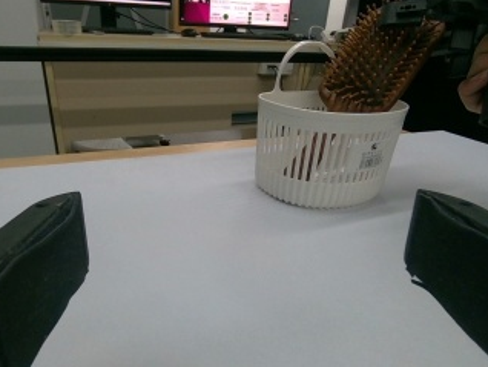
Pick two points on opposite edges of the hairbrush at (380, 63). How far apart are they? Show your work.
Physical size ~ 8.1 cm
Endpoints: (344, 38), (410, 83)
Size in pixels = sqrt((410 - 344)**2 + (83 - 38)**2) = 80 px
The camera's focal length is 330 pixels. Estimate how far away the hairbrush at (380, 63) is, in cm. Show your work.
Distance from the camera = focal length * physical size / size in pixels = 330 * 8.1 / 80 = 33.4 cm
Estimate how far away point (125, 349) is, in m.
0.185
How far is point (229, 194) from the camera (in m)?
0.366
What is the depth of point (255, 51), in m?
1.190
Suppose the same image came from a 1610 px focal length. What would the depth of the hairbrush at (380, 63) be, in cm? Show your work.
Distance from the camera = focal length * physical size / size in pixels = 1610 * 8.1 / 80 = 163.0 cm
